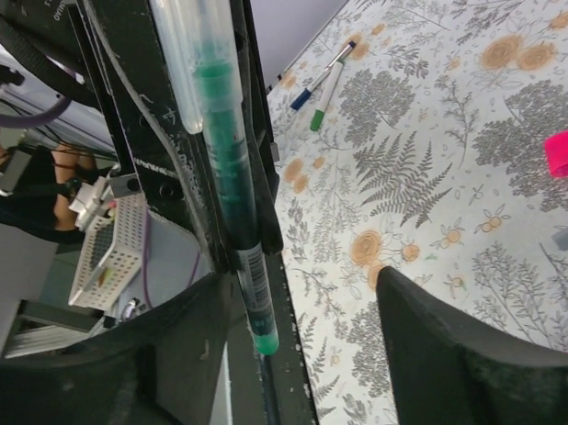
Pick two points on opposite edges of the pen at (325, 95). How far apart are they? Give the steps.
Real size: about 11.9 cm
Edge pixels: (312, 130), (340, 60)
Apparent size = sqrt((340 - 312)^2 + (130 - 60)^2) = 75 px
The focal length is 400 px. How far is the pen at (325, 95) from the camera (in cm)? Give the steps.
Distance = focal length * real size / apparent size = 400 * 11.9 / 75 = 63.5 cm
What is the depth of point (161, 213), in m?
0.164
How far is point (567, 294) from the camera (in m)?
0.267
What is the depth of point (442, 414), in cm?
7.7
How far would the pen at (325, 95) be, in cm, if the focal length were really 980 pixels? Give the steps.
Distance = focal length * real size / apparent size = 980 * 11.9 / 75 = 155.5 cm
